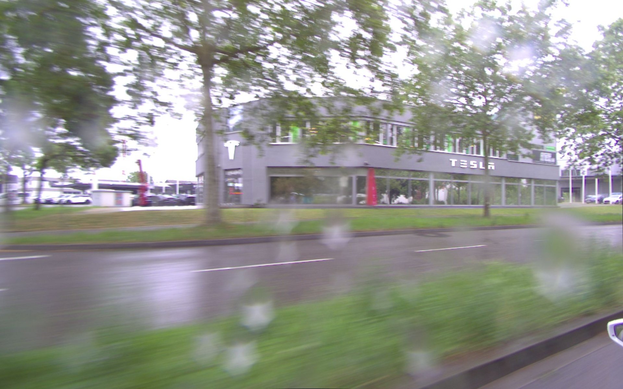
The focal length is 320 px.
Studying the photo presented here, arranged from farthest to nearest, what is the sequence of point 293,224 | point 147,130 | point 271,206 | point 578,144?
point 578,144, point 271,206, point 147,130, point 293,224

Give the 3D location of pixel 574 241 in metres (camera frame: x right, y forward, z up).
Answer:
(5.00, 6.13, -0.83)

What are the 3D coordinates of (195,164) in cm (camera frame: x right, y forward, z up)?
(-1280, 3450, 338)

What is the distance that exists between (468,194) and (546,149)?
14366 millimetres

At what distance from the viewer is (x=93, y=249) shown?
7896 millimetres

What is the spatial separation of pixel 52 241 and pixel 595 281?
1110 cm

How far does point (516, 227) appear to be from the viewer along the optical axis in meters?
15.8

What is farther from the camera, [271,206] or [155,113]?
[271,206]

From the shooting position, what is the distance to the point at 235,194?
1215 inches

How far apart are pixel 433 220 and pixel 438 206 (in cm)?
1290

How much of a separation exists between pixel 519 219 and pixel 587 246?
472 inches

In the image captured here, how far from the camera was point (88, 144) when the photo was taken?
945 inches

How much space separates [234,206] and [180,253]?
48.1 feet

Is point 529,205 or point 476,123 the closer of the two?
point 476,123

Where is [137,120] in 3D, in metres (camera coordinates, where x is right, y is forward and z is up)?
(-7.61, 13.78, 3.17)

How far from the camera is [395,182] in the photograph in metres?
63.3

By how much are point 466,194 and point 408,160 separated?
7775 millimetres

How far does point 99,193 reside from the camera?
3426 centimetres

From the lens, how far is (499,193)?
3276 cm

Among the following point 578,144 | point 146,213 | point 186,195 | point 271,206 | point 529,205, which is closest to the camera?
point 146,213

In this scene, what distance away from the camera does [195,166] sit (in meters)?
34.2

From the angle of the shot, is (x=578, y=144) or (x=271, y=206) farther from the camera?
(x=578, y=144)

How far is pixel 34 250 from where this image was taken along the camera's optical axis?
7.76 m
